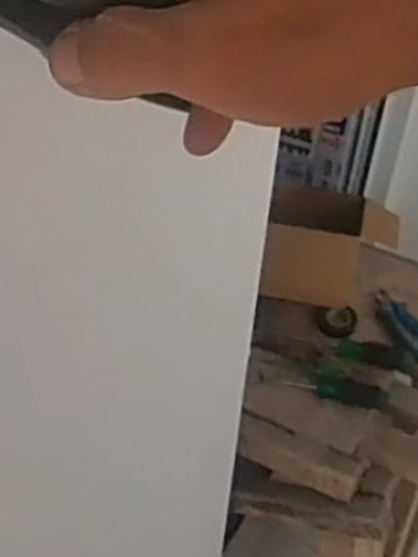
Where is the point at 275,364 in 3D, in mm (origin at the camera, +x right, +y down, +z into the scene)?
(96, 126, 1189)

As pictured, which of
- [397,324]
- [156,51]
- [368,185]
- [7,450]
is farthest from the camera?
[368,185]

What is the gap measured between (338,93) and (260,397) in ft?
3.14

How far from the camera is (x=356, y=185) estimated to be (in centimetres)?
155.0

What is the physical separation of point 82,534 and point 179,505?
15.3 centimetres

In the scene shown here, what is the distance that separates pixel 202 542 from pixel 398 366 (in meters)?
0.39

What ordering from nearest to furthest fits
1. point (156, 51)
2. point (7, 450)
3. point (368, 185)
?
1. point (156, 51)
2. point (7, 450)
3. point (368, 185)

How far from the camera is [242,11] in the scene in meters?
0.19

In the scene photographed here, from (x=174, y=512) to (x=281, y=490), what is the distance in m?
0.17

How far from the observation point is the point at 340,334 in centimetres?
123.8

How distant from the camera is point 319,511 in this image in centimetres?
112.8

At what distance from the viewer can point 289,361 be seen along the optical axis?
1191 millimetres

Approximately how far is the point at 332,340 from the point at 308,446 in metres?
0.19

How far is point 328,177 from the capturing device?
1.54 meters

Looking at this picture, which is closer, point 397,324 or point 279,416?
point 279,416

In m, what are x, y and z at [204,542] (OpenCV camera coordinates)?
(-0.006, 0.362, 1.106)

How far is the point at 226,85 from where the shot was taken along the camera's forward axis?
0.20 meters

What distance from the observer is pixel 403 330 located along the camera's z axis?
4.117ft

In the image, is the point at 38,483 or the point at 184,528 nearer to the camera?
the point at 38,483

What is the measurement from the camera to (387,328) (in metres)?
1.25

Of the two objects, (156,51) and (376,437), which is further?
(376,437)

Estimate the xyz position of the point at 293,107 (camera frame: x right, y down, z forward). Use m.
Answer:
(0.021, -0.042, 0.205)
